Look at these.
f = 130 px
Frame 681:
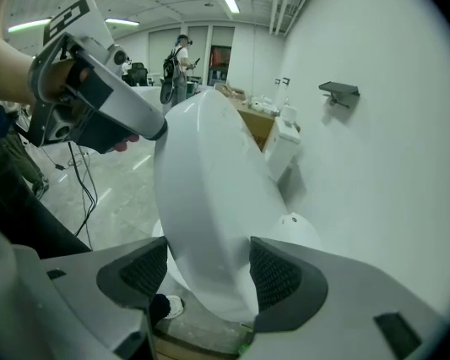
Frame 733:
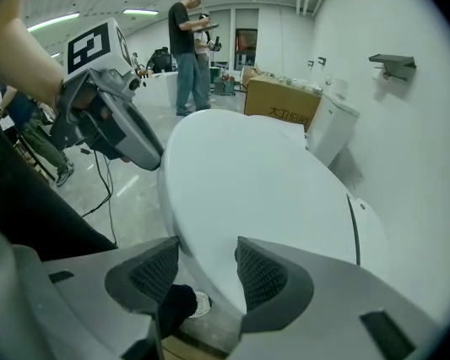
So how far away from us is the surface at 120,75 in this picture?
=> about 0.1 meters
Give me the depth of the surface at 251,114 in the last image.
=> about 1.1 meters
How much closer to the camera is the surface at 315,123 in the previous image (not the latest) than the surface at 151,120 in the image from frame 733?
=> 0.9 meters
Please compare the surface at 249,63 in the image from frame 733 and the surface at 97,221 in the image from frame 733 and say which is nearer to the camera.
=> the surface at 97,221 in the image from frame 733
